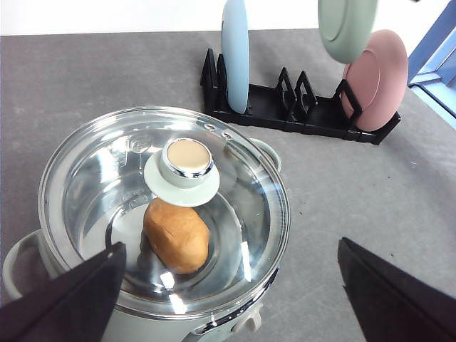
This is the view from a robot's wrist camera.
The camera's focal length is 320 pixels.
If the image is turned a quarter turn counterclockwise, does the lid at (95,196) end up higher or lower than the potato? Lower.
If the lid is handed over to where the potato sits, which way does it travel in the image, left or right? Right.
